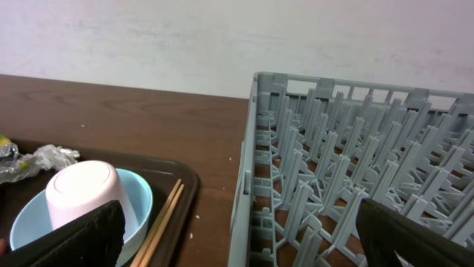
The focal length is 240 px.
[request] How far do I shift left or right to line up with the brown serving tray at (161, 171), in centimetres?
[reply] left by 11.1 cm
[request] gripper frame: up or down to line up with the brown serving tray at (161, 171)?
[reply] down
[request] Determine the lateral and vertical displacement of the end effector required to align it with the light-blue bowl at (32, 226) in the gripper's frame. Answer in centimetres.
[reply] left by 19.6 cm and down by 10.7 cm
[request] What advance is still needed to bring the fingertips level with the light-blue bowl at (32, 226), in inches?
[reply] about 3.9 in
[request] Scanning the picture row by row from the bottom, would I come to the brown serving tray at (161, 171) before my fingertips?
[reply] no
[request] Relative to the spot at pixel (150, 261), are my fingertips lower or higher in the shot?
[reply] higher
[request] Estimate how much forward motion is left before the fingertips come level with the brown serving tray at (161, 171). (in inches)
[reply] about 9.1 in
